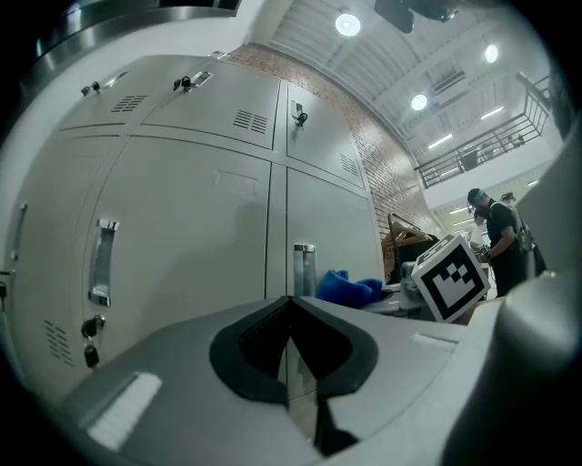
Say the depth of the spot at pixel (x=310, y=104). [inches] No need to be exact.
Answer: 15 inches
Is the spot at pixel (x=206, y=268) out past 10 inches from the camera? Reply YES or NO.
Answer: NO
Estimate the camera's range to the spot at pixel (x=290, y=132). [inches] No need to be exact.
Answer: 11 inches
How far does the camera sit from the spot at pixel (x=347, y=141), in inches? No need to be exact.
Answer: 17 inches
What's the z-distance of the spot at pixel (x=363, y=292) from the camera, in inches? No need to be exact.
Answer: 6 inches
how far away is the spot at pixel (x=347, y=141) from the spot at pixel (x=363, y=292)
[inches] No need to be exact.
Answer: 20 inches
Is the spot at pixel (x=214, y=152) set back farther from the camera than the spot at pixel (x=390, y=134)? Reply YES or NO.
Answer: NO
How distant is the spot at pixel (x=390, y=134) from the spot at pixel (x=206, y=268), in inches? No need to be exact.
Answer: 225 inches
